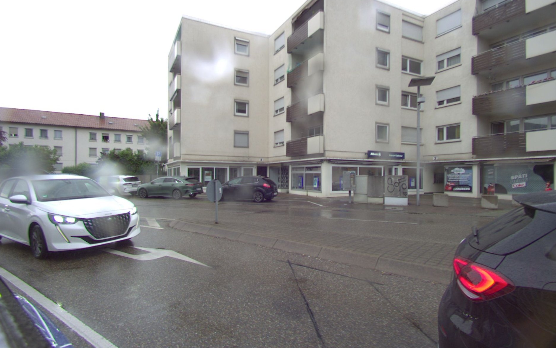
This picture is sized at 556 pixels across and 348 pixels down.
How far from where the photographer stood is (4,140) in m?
40.4

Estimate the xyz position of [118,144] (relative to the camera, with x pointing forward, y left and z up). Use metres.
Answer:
(53.18, 28.87, 5.14)

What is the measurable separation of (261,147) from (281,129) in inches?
123

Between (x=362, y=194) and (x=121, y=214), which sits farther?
(x=362, y=194)

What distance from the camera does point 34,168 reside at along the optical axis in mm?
32305

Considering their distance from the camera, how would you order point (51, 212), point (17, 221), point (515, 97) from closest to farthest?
1. point (51, 212)
2. point (17, 221)
3. point (515, 97)

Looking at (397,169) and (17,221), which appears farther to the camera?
(397,169)

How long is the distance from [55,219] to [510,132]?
2319 cm

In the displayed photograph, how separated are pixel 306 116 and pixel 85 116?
50320 millimetres

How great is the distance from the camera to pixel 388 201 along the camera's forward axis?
1532 centimetres

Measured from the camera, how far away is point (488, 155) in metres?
20.3

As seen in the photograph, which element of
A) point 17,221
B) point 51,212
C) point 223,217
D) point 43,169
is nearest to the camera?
point 51,212

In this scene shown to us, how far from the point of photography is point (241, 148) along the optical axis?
87.8 ft

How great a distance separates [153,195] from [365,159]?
14.7 meters

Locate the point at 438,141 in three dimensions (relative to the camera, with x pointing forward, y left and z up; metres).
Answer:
(23.59, -12.74, 2.55)

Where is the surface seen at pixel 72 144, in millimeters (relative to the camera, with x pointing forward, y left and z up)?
(49679, 34821, 4764)

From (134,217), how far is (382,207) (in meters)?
12.6

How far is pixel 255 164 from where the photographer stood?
27.1m

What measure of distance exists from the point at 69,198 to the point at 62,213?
0.76m

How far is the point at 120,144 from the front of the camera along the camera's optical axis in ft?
175

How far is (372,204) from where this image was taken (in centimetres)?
1557

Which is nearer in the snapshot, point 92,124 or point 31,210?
point 31,210

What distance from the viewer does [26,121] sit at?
47.0 metres
